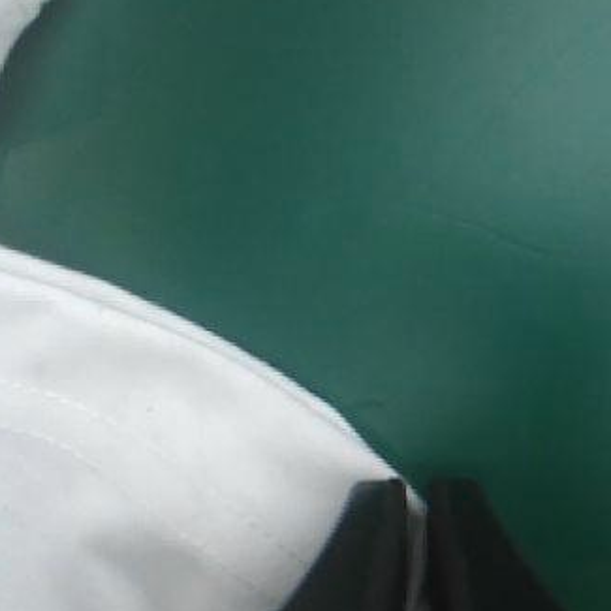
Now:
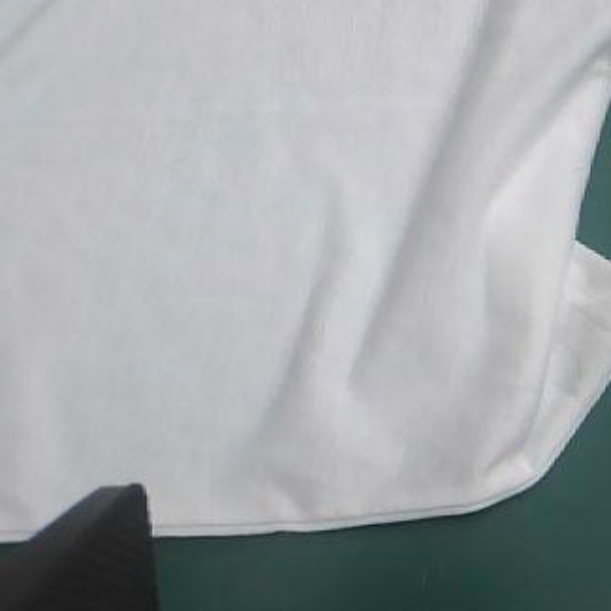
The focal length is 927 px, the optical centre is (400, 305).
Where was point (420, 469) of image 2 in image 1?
out of view
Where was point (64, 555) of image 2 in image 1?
on the gripper
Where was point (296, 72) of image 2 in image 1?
out of view
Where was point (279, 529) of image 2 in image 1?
out of view
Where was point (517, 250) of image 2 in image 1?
out of view
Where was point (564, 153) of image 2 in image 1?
out of view
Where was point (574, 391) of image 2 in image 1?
out of view
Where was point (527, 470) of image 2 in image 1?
out of view
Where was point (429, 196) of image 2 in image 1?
out of view
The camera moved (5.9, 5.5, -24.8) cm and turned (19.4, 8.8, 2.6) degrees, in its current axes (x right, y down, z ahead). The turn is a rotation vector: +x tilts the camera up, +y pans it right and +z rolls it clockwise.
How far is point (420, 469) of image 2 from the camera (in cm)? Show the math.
In image 1: out of view, so can't triangulate
Depth by eye ≈ 33.1 cm
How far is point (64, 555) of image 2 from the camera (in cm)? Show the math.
In image 1: it moves with the camera, so can't triangulate
Depth by eye ≈ 9.8 cm
